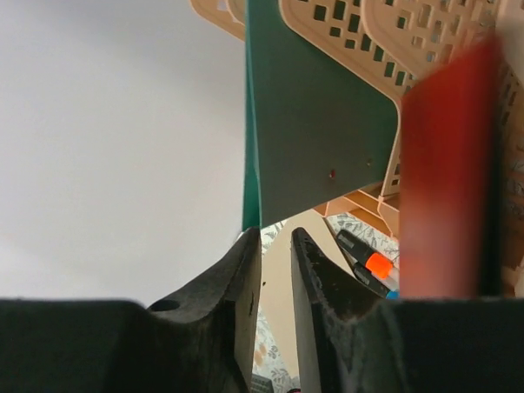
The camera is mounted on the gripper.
the green folder at (321, 118) camera distance:
329 mm
left or right the green folder at (321, 118):
right
